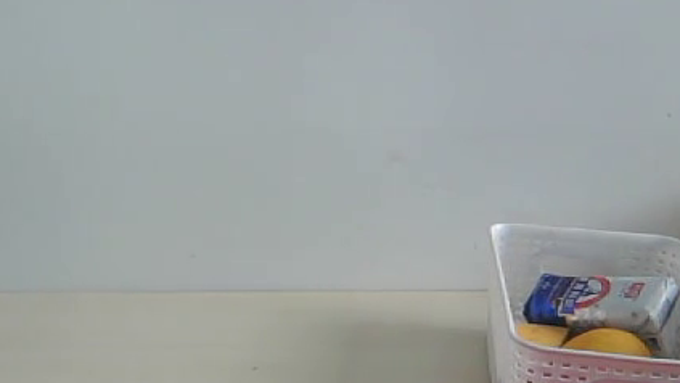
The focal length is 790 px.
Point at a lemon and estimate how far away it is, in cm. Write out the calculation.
Location: (600, 340)
Edges: (574, 336), (645, 344)
Size in the image = sqrt((645 - 574)^2 + (344 - 336)^2) = 71 px
Actual size: about 4.2 cm
Depth = focal length * actual size / size in the image = 790 * 4.2 / 71 = 46.7 cm
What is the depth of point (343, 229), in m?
0.696
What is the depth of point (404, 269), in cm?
71.8
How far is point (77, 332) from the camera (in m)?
0.636
